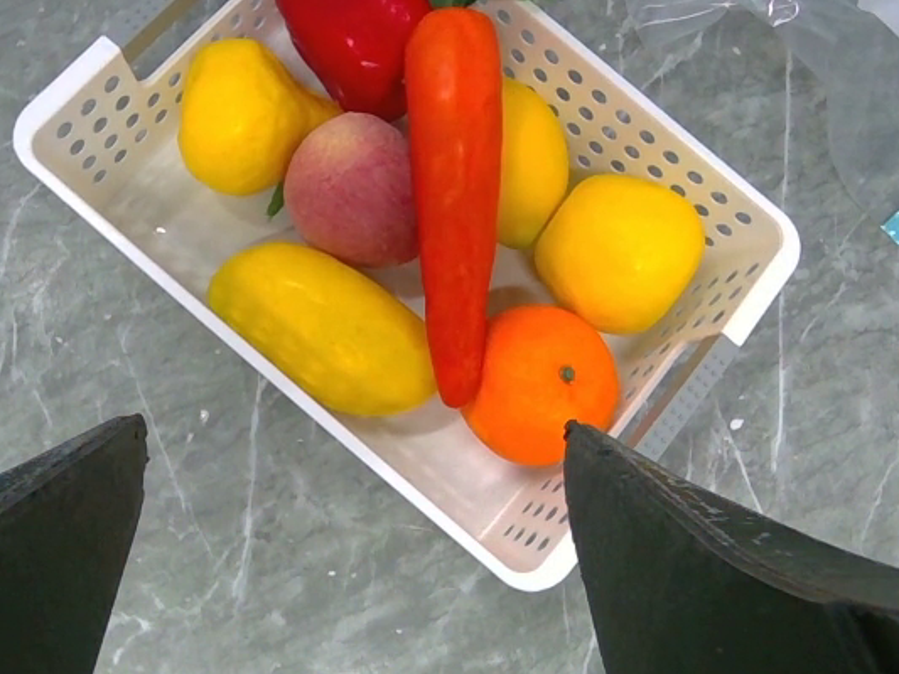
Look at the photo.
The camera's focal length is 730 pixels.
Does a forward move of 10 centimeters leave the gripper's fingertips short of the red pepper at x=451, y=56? Yep
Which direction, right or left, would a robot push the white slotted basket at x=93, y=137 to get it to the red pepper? Right
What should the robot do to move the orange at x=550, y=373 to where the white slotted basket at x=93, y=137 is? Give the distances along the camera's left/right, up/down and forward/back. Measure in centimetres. 20.8 centimeters left, 10.9 centimeters up and 1.6 centimeters forward
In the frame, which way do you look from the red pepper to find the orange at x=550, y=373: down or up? Down
